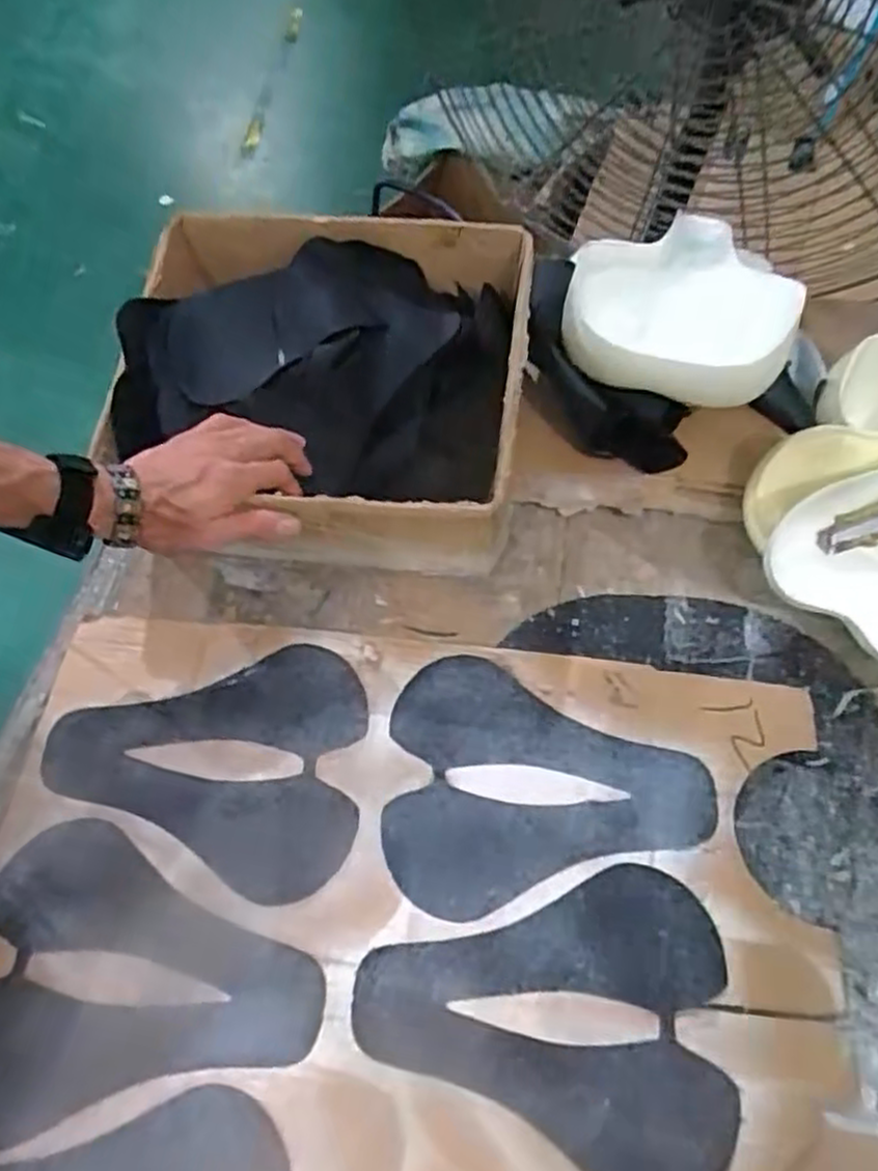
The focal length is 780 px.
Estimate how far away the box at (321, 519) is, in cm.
67.3
